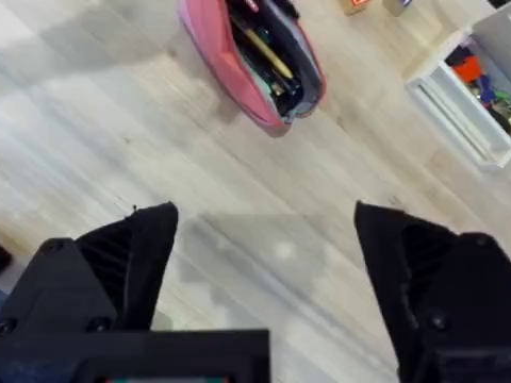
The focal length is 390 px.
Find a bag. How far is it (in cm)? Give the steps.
Location: (272, 79)
Edge pixels: (217, 75), (300, 29)
Apparent size = √((300 - 217)² + (75 - 29)²) = 95 px
Physical size ≈ 12.1 cm
Depth = focal length · physical size / apparent size = 390 · 12.1 / 95 = 49.7 cm
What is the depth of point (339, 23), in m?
0.565
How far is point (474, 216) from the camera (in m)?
0.604
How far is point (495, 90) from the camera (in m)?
0.585
